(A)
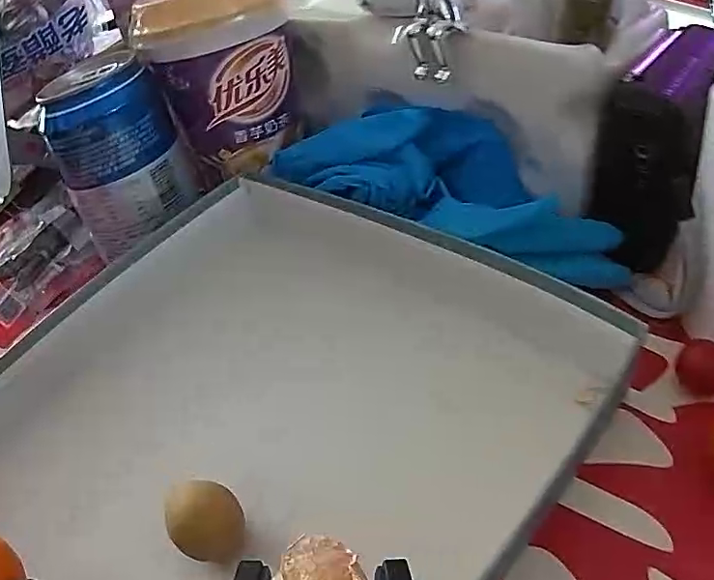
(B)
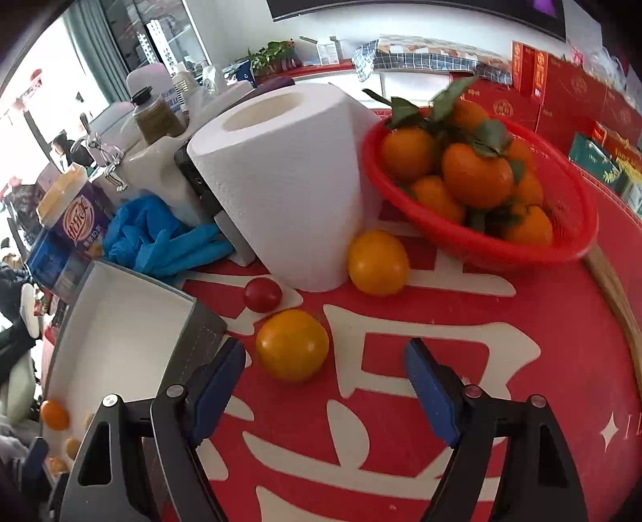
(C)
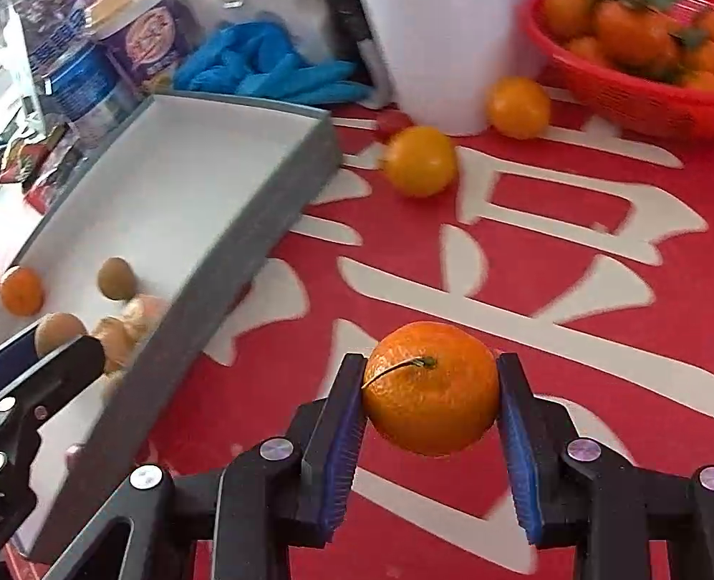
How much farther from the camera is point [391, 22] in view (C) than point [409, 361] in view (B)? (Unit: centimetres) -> 8.7 cm
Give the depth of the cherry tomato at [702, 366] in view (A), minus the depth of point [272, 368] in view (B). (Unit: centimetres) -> 8.1 cm
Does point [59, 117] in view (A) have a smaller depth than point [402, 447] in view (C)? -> Nope
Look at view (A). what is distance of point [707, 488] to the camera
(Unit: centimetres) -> 17.3 cm
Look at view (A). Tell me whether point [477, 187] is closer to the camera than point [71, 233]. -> Yep
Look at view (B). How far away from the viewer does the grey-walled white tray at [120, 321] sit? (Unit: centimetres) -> 17.5 cm
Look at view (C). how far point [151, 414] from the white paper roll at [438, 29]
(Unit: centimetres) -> 23.3 cm
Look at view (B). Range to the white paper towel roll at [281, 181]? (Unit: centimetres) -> 10.0 cm
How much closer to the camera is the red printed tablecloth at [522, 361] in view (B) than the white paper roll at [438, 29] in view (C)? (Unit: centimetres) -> 8.5 cm
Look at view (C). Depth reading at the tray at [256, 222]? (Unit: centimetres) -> 21.2 cm
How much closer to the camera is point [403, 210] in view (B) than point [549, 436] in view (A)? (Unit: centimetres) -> 8.5 cm
